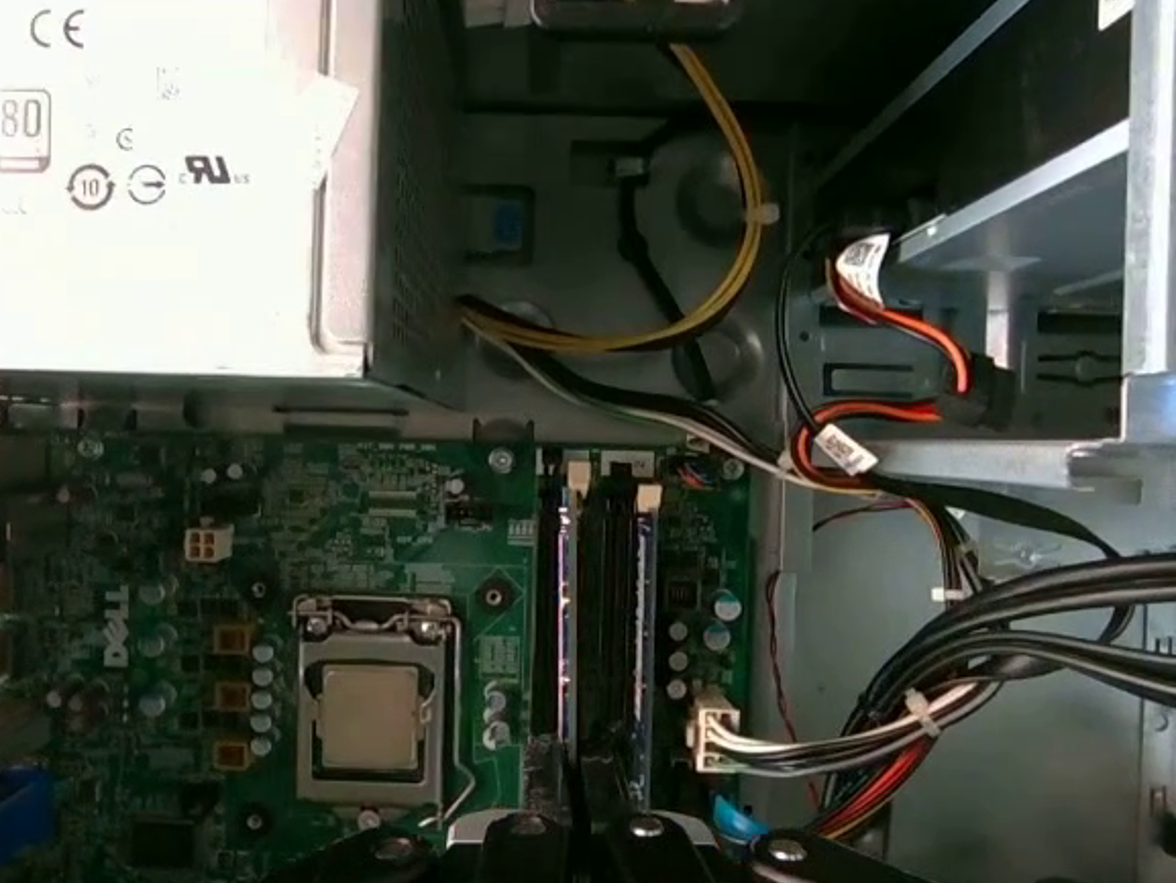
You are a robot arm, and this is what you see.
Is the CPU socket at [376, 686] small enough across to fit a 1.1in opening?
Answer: Nope.
